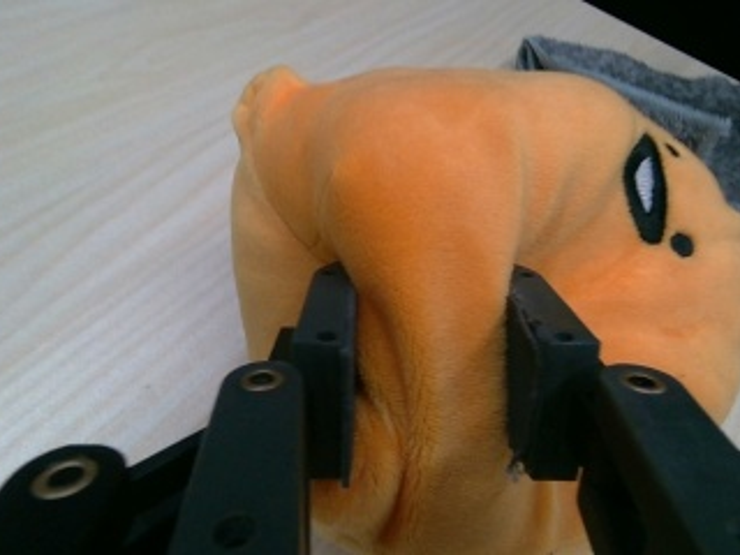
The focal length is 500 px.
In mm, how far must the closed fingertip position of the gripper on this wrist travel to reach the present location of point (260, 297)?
40

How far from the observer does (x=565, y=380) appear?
0.239 ft

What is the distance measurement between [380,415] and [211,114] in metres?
0.194

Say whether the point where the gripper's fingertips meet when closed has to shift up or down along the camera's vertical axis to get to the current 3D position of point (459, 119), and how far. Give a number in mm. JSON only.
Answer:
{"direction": "up", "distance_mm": 35}

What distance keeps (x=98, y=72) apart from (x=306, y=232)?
7.77 inches

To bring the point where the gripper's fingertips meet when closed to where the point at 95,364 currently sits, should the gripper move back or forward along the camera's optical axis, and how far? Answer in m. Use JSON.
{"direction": "forward", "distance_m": 0.046}

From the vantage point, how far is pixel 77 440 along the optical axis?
0.145 meters

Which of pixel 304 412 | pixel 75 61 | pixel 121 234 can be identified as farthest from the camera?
pixel 75 61

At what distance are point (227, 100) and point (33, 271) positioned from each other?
121 mm

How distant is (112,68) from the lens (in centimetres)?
24.3

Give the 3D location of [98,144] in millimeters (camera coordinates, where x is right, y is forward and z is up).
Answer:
(-115, 213, 56)

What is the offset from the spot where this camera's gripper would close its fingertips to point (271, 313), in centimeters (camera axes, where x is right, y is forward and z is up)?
(-3.6, 0.6, -0.2)

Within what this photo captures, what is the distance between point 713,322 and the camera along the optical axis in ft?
0.354

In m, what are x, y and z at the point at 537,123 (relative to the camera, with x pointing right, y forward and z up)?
(0.033, 0.097, 0.030)

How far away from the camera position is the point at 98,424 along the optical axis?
14.8 cm

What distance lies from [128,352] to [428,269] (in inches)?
4.68

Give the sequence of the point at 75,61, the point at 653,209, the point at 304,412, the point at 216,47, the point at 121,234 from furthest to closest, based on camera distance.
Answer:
the point at 216,47
the point at 75,61
the point at 121,234
the point at 653,209
the point at 304,412

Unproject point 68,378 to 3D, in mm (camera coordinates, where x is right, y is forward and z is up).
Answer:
(-92, 154, -31)

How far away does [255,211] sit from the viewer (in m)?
0.118

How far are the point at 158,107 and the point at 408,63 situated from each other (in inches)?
5.72

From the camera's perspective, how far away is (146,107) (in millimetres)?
232

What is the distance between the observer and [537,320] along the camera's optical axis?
0.260 feet

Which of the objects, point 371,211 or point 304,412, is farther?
point 371,211

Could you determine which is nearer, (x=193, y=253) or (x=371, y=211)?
(x=371, y=211)

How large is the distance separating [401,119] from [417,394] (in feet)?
0.162

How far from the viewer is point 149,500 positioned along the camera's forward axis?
0.213 feet

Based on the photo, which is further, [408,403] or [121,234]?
[121,234]
